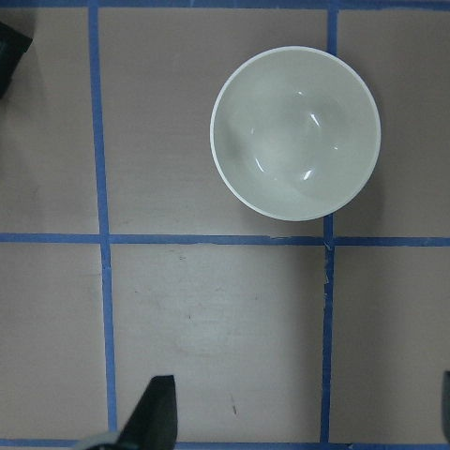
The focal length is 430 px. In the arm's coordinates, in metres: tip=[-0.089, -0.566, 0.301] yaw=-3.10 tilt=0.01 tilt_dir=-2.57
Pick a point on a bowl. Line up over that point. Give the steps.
Bowl: pixel (295, 124)
Spot straight below the gripper: (282, 249)
Error right in the image ≈ 0.017 m
Error up in the image ≈ 0.132 m
Image right, in the arm's axes = (cos(yaw), sin(yaw)) = (cos(-3.10), sin(-3.10)) = (-0.999, -0.042)
Image up, in the arm's axes = (-sin(yaw), cos(yaw)) = (0.042, -0.999)
Move = error right * image right + error up * image up = 0.017 * (-0.999, -0.042) + 0.132 * (0.042, -0.999) = (-0.011, -0.133) m
Goal = tip + move = (-0.089, -0.566) + (-0.011, -0.133) = (-0.100, -0.699) m
Distance to move = sqrt((-0.011)^2 + (-0.133)^2) = 0.133 m
Lined up before the move (within 0.02 m)? 0.133 >= 0.02, so no
